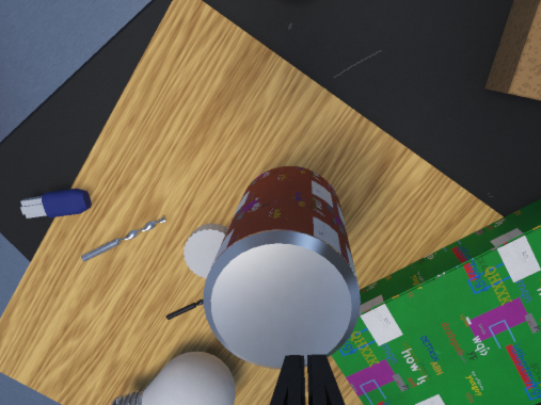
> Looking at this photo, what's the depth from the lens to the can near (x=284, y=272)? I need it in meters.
0.190 meters
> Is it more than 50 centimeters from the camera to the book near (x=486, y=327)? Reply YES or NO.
NO
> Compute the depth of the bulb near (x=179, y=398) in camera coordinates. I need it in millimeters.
299 millimeters
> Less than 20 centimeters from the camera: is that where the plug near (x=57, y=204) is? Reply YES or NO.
NO
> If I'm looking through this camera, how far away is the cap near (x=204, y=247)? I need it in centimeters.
31.0 centimeters
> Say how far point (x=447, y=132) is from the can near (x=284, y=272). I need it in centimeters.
16.1 centimeters
